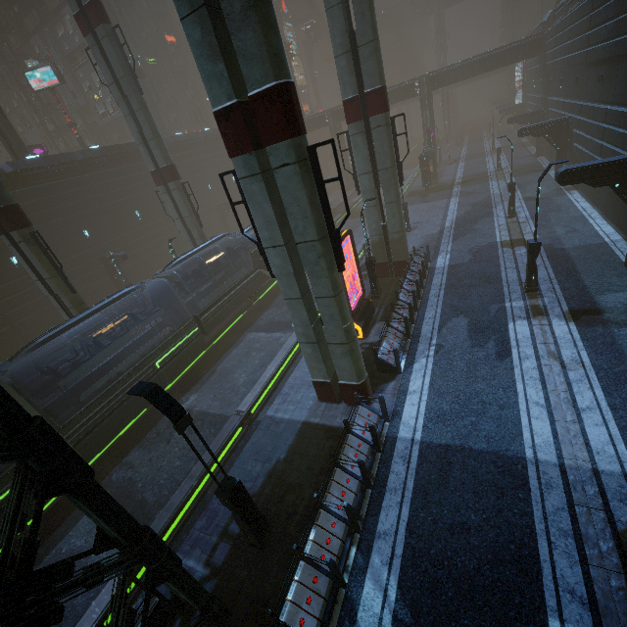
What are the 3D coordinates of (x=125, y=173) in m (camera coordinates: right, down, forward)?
(-19.62, -14.60, 32.78)

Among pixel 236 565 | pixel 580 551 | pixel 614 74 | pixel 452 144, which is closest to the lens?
pixel 580 551

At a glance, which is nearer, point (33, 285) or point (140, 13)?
point (33, 285)

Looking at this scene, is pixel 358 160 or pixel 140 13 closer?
pixel 358 160

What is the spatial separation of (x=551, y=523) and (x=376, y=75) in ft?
59.1

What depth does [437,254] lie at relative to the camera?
21.6 meters

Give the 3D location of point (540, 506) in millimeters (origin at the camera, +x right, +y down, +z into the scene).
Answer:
(5502, 4670, 7605)

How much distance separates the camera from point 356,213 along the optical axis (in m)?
42.7

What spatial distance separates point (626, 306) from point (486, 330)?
17.1 ft

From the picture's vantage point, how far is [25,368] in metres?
24.3

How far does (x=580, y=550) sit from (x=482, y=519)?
186cm

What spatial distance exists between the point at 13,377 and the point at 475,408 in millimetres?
30857

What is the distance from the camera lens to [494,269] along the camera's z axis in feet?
58.1

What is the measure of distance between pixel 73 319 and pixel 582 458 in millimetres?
18865

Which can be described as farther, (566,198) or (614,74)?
(566,198)

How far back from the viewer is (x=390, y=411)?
11234 millimetres

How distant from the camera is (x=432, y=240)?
23938 mm

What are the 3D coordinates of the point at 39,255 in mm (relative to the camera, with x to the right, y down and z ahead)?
(-13723, -2921, 15711)

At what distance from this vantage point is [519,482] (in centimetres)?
816

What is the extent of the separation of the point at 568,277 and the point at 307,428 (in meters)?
14.4

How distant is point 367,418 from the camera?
34.8 ft

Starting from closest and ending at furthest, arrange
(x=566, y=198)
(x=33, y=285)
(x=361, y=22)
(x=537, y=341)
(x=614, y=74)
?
(x=537, y=341)
(x=361, y=22)
(x=614, y=74)
(x=566, y=198)
(x=33, y=285)

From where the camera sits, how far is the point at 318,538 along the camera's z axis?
7730mm
